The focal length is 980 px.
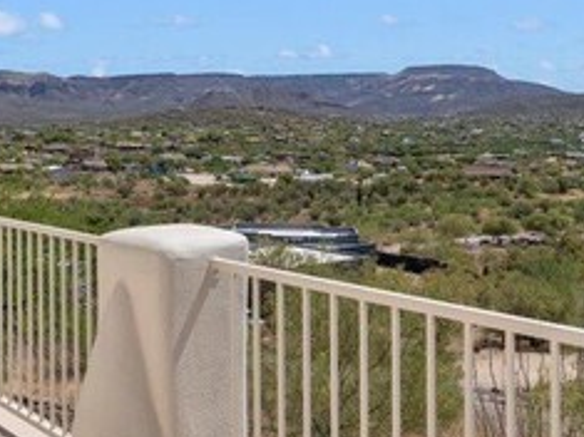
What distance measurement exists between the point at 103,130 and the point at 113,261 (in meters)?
72.1

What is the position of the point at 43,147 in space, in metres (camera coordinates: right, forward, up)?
(-14.30, 55.13, 4.04)

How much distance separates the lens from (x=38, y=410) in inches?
188

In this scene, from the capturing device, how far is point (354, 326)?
7.61m

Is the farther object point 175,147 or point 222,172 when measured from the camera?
point 175,147

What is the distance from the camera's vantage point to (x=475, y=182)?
1679 inches

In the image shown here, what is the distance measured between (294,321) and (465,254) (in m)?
13.8

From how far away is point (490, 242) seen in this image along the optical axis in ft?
87.4

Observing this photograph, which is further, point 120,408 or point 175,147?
point 175,147

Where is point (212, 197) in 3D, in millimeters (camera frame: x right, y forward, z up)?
(-2948, 35835, 797)

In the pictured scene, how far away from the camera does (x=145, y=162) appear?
1927 inches

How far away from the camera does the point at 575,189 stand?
1681 inches

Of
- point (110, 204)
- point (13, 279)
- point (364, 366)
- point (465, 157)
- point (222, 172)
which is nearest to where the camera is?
point (364, 366)

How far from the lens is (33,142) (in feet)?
190

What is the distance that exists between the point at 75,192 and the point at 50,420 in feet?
97.2

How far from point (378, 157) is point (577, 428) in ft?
165

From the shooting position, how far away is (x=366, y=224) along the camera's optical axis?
98.9 feet

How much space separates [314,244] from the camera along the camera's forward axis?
70.7ft

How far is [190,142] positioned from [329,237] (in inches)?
1602

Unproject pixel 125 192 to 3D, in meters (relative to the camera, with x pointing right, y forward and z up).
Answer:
(-6.02, 34.98, 0.95)

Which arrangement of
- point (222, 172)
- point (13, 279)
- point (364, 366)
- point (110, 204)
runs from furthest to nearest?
point (222, 172), point (110, 204), point (13, 279), point (364, 366)

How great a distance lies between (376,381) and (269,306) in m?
3.68

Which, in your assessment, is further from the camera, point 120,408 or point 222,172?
point 222,172
